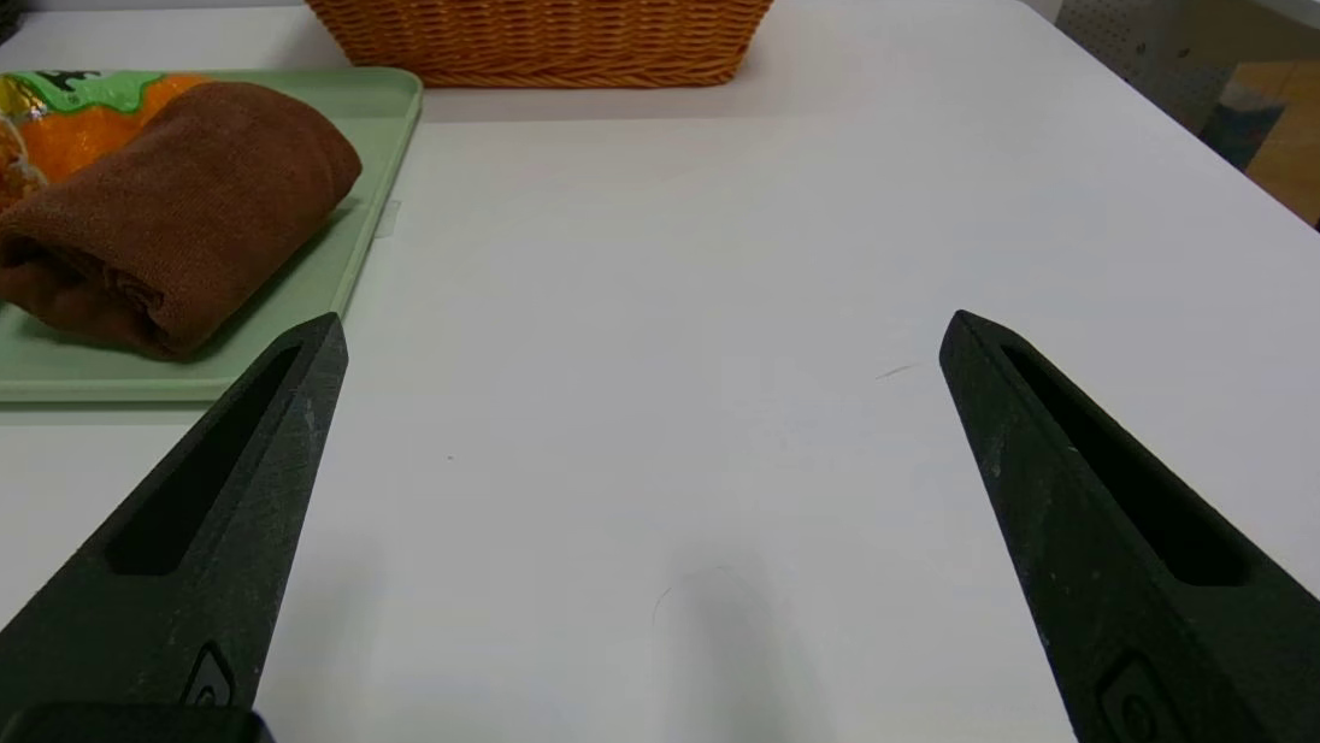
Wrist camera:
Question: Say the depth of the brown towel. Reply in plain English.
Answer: Around 24.5 cm.

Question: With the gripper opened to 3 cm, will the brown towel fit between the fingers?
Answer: No.

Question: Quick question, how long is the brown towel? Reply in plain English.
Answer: Looks like 12.4 cm.

